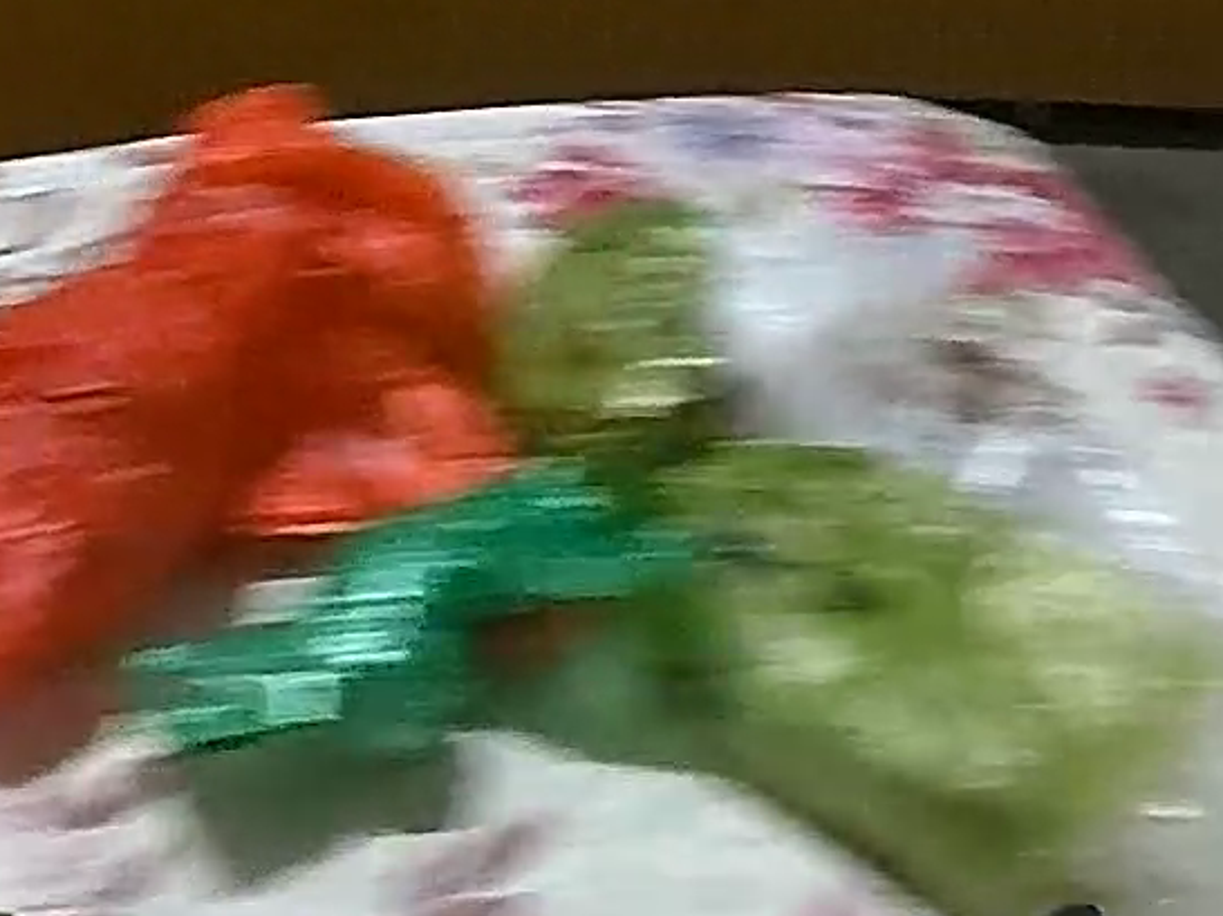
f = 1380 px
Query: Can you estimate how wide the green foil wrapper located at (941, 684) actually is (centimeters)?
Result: 5.9
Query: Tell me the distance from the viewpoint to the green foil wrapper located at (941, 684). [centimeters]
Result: 20.9
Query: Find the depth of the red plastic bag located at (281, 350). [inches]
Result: 10.8
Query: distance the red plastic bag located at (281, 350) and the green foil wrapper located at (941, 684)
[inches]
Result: 5.8
